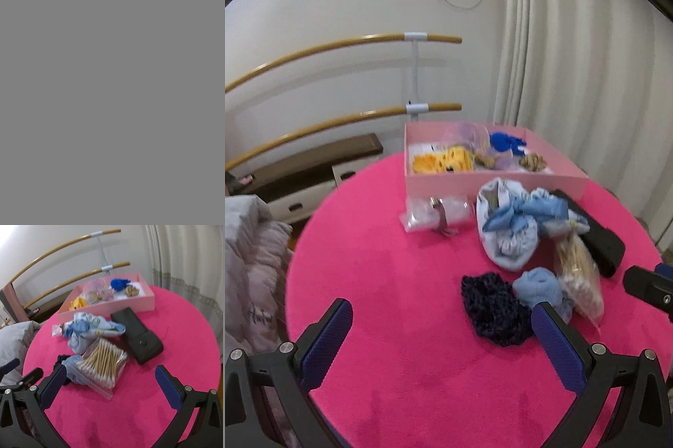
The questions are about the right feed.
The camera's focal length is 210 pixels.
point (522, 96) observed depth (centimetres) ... 139.5
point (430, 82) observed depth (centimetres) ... 172.4
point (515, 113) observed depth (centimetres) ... 153.7
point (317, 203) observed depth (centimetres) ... 133.8
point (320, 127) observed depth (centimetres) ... 106.6
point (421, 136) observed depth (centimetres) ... 51.6
